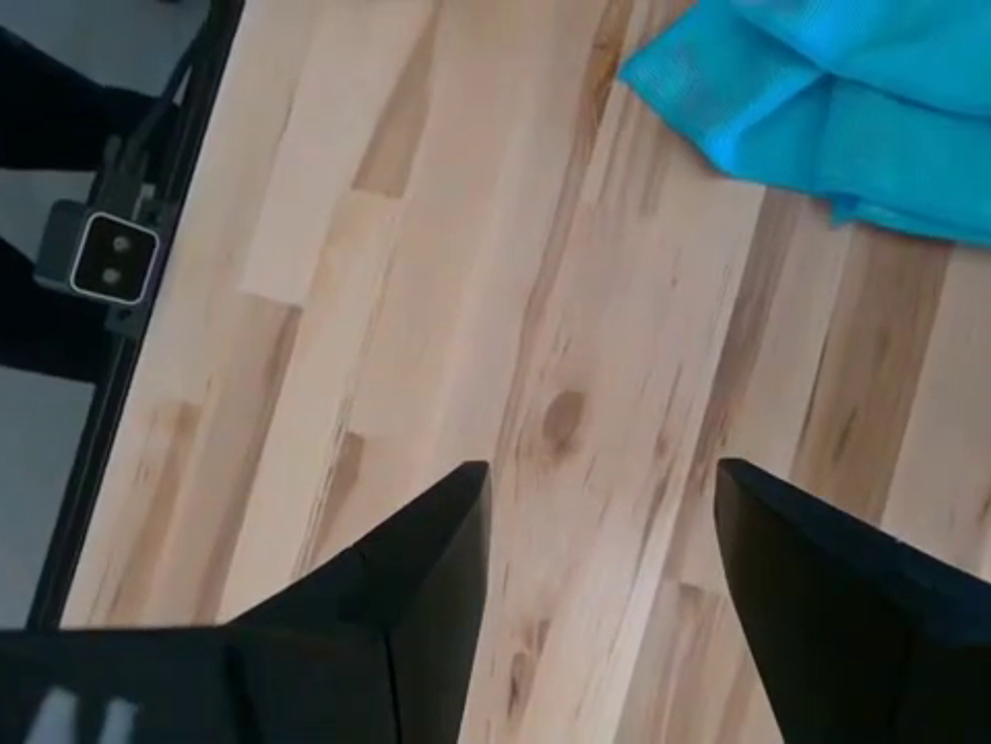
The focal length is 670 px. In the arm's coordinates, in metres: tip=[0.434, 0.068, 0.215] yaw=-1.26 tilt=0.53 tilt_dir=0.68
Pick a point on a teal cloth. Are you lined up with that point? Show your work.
Teal cloth: at (977, 116)
Where the gripper would land: (665, 472)
Offset right in the picture ≈ 0.139 m
Offset up in the picture ≈ 0.156 m
Picture right, in the arm's axes = (cos(yaw), sin(yaw)) = (cos(-1.26), sin(-1.26)) = (0.306, -0.952)
Picture up, in the arm's axes = (-sin(yaw), cos(yaw)) = (0.952, 0.306)
Move = offset right * picture right + offset up * picture up = 0.139 * (0.306, -0.952) + 0.156 * (0.952, 0.306) = (0.191, -0.085) m
Target = tip + move = (0.434, 0.068) + (0.191, -0.085) = (0.625, -0.017) m
Length of the move = sqrt(0.191^2 + (-0.085)^2) = 0.209 m
Lined up (within 0.02 m)? 0.209 >= 0.02, so no
